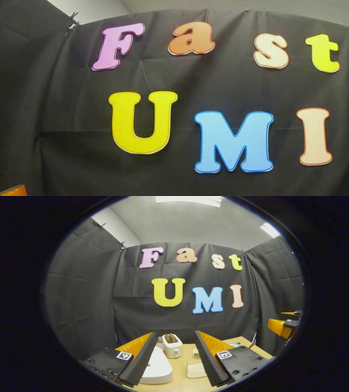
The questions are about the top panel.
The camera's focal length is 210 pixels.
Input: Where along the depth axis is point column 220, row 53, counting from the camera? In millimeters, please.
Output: Roughly 1004 millimeters.
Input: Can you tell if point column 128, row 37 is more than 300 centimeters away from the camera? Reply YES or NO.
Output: NO.
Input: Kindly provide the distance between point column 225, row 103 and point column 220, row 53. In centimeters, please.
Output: Roughly 30.9 centimeters.
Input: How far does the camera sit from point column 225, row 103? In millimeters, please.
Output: Roughly 902 millimeters.
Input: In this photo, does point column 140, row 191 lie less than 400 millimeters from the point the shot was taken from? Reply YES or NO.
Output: NO.
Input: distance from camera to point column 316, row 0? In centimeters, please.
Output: Roughly 132.6 centimeters.
